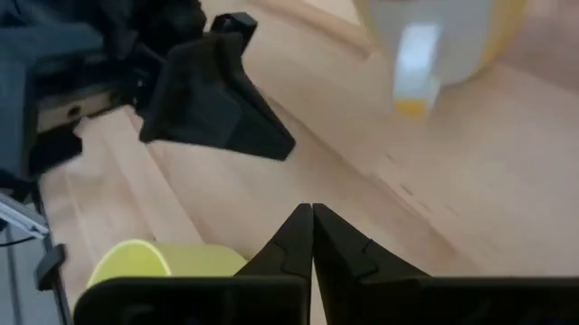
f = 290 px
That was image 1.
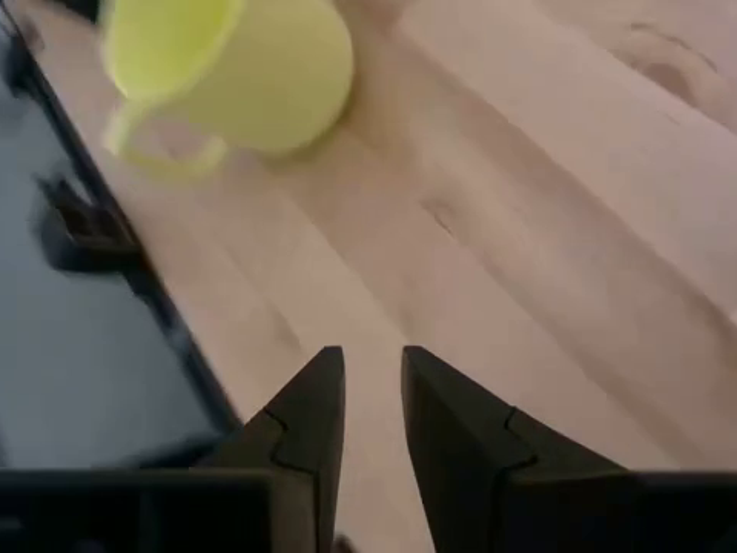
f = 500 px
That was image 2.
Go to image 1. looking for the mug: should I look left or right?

right

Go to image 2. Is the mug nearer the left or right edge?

left

